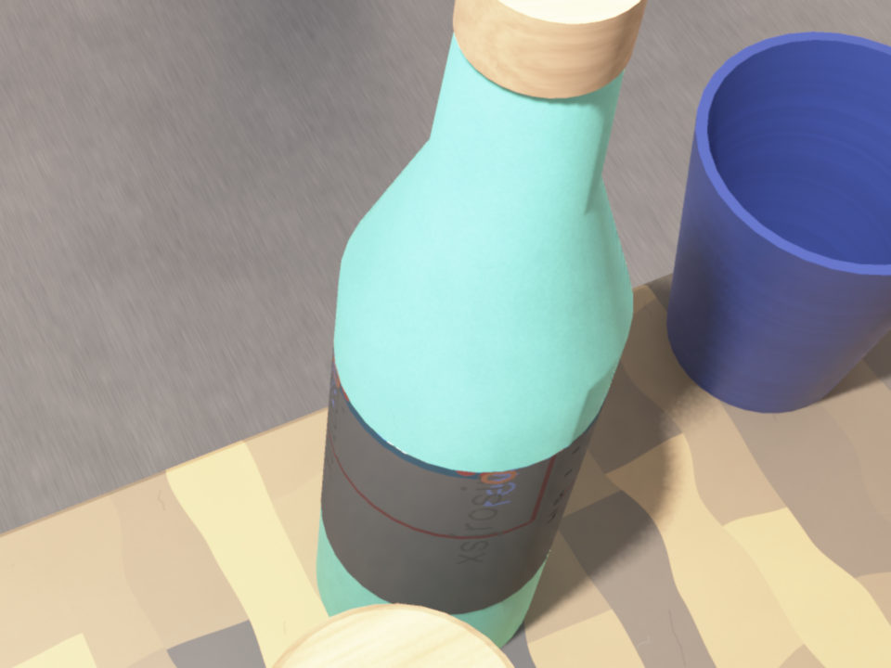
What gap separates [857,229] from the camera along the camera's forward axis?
18.96 inches

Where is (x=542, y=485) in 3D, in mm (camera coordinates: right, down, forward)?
(21, 32, 347)

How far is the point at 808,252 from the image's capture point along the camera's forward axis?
0.40m

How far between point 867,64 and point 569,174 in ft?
0.66

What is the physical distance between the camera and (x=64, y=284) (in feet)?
4.13

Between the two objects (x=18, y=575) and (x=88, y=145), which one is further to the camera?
(x=88, y=145)

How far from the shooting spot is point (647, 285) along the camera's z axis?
50.4cm

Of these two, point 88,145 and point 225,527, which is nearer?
point 225,527

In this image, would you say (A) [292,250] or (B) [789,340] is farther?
(A) [292,250]

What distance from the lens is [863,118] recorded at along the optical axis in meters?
0.46

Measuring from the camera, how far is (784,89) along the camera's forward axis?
453 millimetres

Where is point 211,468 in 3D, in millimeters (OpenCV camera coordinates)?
(-66, 38, 454)

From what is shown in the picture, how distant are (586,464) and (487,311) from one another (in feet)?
0.58

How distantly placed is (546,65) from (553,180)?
0.03 meters

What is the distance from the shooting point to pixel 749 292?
1.400 ft

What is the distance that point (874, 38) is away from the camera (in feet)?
4.89

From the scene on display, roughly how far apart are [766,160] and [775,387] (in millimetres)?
67

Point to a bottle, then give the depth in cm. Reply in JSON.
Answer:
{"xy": [480, 323], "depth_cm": 29.9}
